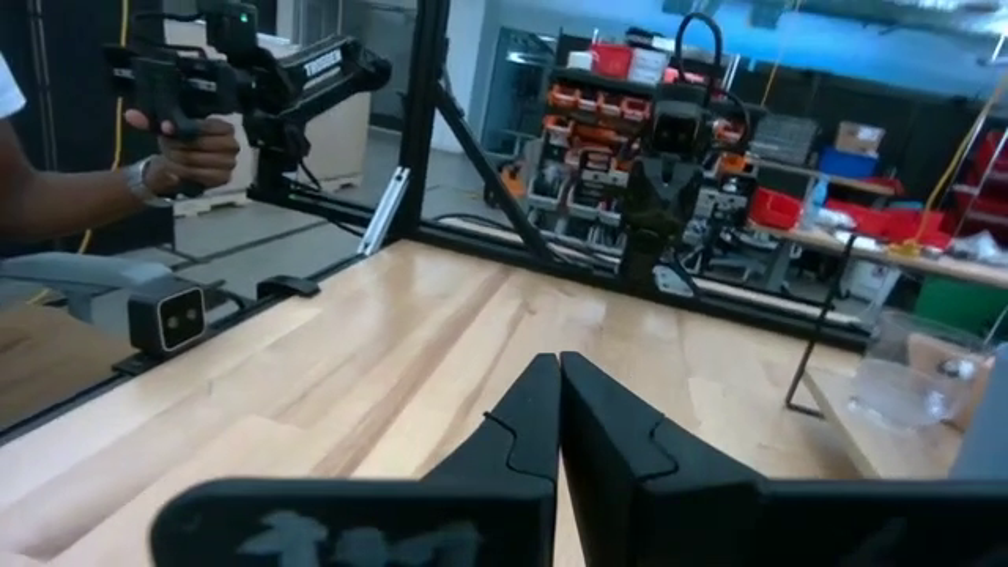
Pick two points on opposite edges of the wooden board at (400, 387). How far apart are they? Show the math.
Physical span ≈ 77.6 cm
Endpoints: (27, 434), (793, 338)
Apparent span = sqrt((793 - 27)^2 + (434 - 338)^2) = 772 px
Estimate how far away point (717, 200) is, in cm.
53.0
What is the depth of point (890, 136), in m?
3.737
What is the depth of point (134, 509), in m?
0.264
